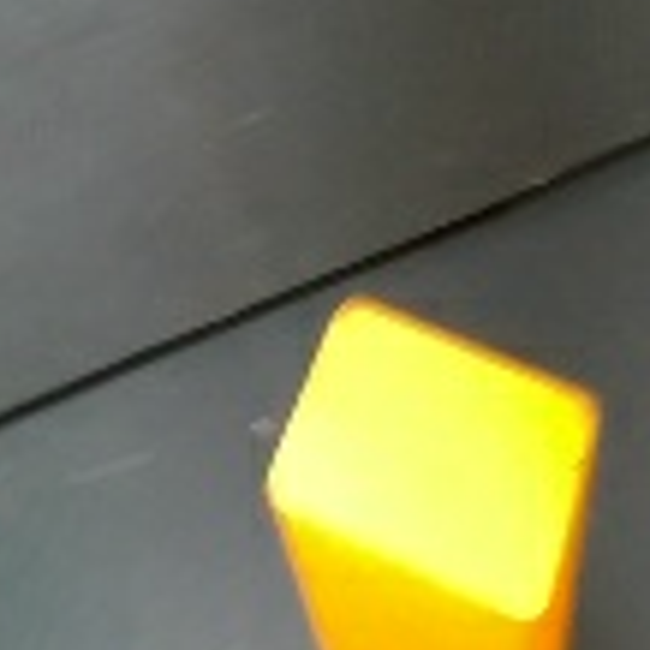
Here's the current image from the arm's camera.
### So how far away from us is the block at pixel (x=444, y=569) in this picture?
Looking through the camera, the block at pixel (x=444, y=569) is about 0.150m away.

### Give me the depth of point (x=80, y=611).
Looking through the camera, point (x=80, y=611) is about 0.323m away.

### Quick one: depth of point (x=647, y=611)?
Point (x=647, y=611) sits 0.292m from the camera.

